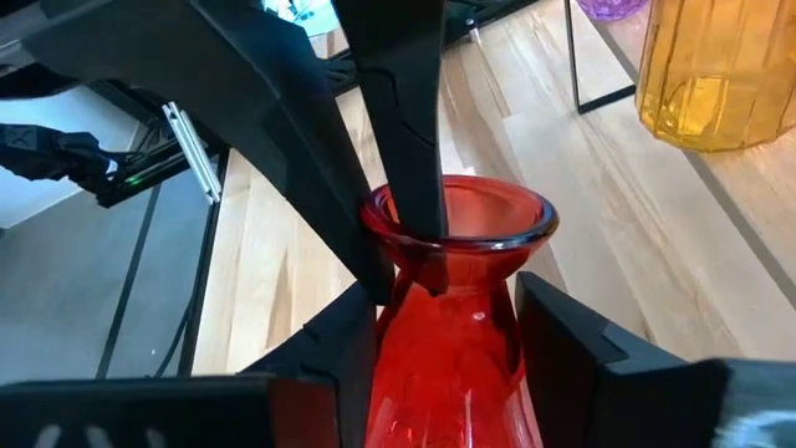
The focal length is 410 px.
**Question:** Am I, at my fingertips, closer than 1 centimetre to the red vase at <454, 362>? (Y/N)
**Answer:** N

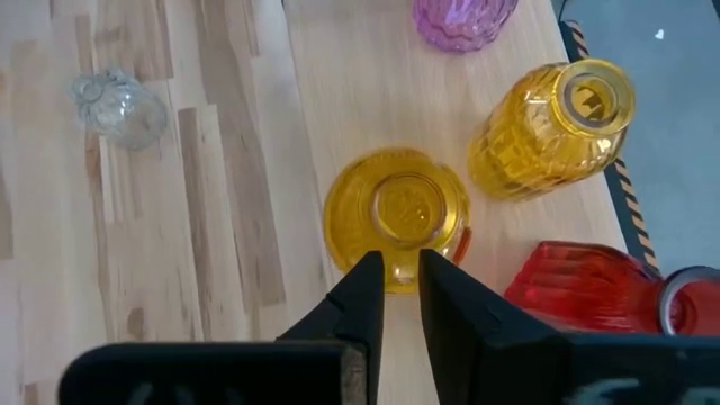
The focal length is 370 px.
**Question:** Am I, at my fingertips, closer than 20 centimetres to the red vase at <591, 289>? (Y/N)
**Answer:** Y

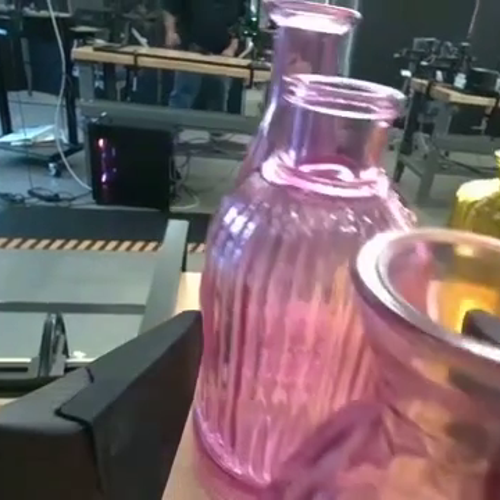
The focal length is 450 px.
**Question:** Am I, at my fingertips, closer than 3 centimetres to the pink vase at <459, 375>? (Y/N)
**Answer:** N

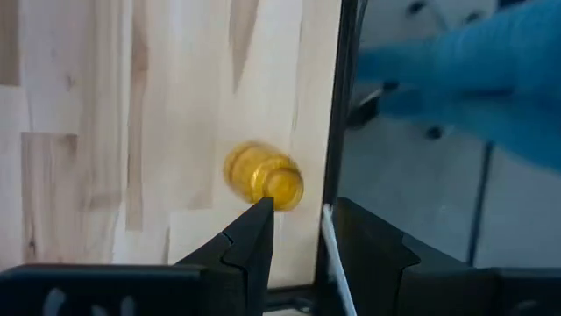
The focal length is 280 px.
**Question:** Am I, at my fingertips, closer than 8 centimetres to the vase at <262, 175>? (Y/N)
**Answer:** N

